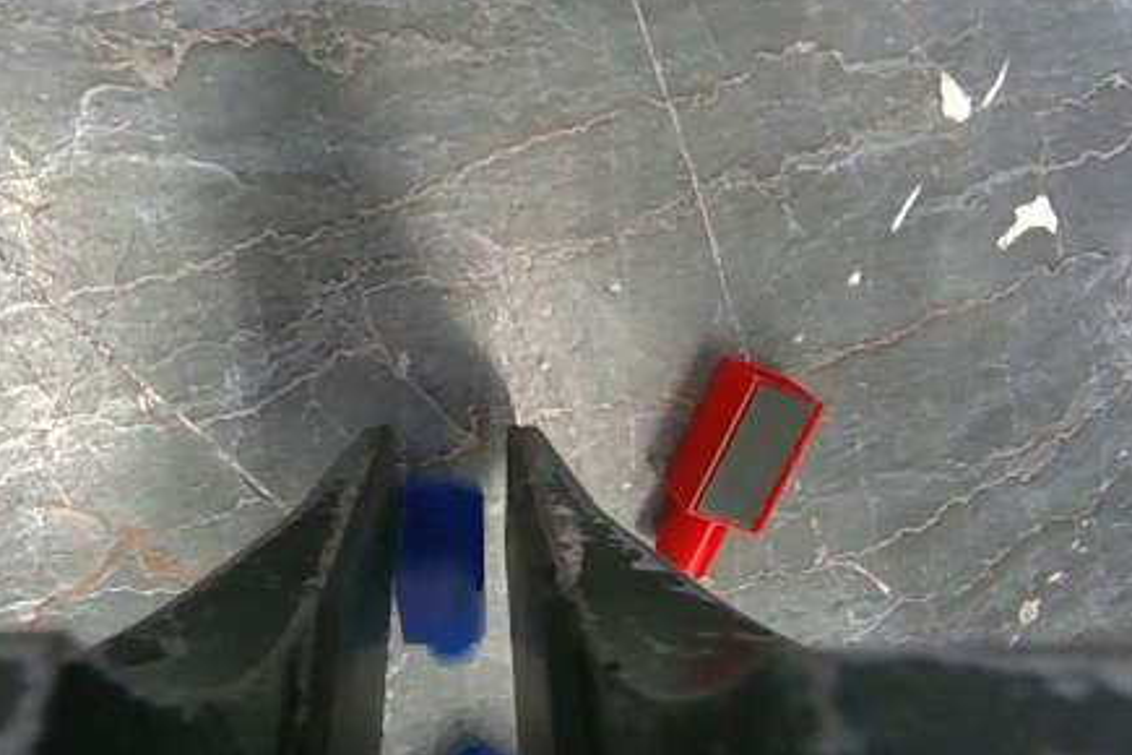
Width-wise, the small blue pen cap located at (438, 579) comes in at 1.1 centimeters.
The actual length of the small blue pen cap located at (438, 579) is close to 2.6 centimeters.
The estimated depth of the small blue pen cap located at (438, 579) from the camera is 13.9 centimeters.
